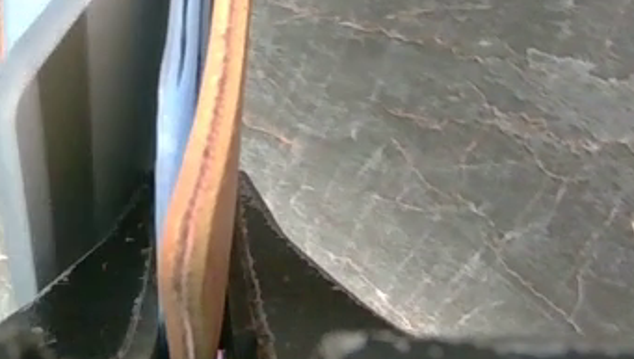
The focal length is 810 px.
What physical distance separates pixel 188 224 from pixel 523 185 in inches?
7.22

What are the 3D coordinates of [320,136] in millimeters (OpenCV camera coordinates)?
(1, -15, 287)

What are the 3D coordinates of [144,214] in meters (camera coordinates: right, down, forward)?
(-0.025, 0.005, 0.116)

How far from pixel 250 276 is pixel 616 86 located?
0.180m

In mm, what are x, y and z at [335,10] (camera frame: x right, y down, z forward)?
(6, -63, 295)

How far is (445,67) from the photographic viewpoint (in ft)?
0.886

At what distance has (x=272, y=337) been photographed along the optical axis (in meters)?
0.077

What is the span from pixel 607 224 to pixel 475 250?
0.037 metres

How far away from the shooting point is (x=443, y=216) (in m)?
0.260

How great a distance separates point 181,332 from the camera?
0.081 m

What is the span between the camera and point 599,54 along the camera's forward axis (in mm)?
248

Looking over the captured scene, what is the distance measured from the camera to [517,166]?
0.253 m

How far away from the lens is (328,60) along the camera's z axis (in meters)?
0.292

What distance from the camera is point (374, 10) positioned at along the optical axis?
287 mm

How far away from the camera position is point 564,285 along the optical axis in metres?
0.240

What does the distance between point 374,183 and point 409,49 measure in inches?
1.87

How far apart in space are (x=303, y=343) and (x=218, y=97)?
0.027 meters
